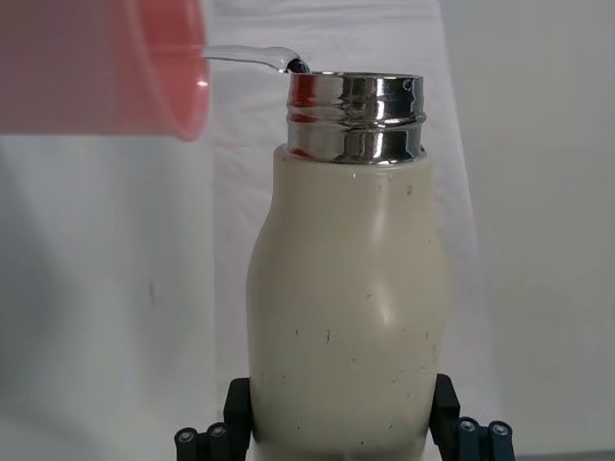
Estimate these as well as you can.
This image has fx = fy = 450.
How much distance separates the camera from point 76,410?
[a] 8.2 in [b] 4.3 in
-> a
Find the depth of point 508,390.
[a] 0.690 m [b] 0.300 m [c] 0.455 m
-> a
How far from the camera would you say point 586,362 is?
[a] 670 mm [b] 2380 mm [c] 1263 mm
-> a
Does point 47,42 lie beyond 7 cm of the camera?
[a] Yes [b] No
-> a
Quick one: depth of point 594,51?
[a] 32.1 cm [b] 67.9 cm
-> b
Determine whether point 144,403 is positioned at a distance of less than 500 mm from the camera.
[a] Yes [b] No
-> a
